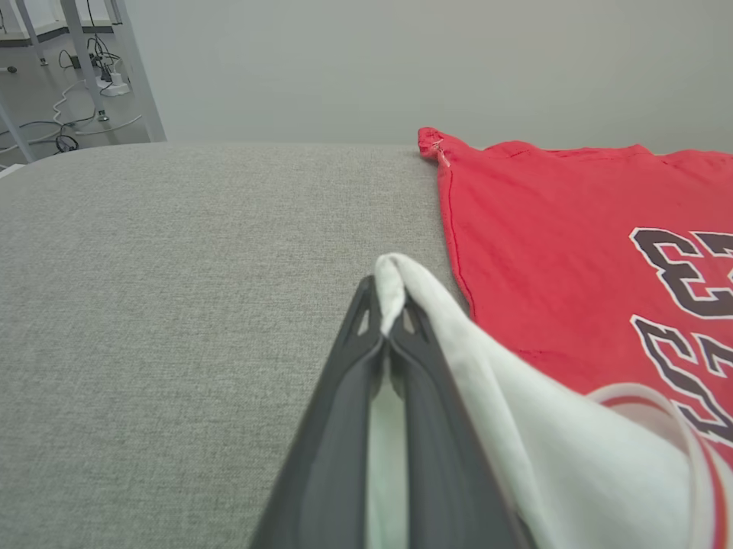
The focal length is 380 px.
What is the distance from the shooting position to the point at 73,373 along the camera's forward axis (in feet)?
0.57

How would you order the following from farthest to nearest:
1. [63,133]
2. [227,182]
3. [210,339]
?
1. [63,133]
2. [227,182]
3. [210,339]

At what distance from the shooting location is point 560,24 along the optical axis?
0.49 m

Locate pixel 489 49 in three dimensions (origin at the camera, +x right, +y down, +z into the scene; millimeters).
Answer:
(176, -322, 515)

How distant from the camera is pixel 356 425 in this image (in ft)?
0.21

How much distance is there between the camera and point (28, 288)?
21.3 centimetres

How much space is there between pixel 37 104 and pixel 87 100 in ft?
0.68

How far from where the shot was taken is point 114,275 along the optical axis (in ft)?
0.72

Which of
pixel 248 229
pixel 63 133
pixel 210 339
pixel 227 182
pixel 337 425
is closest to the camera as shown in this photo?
pixel 337 425

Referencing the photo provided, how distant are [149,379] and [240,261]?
8.1 centimetres

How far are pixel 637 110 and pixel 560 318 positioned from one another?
0.57 m

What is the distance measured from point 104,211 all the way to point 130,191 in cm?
2.9

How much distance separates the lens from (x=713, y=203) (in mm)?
288

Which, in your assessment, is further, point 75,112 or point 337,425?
point 75,112

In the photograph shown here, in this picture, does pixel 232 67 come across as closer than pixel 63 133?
Yes

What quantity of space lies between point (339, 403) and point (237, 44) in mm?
602

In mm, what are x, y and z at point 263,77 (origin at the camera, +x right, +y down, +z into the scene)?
(-153, -298, 549)

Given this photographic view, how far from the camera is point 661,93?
54.8 centimetres

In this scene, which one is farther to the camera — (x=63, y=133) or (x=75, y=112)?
(x=75, y=112)

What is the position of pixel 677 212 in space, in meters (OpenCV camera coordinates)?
(0.236, -0.047, 0.272)

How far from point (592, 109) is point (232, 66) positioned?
0.56 meters

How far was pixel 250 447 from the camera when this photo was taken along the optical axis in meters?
0.15

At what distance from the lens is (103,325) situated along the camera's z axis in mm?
193
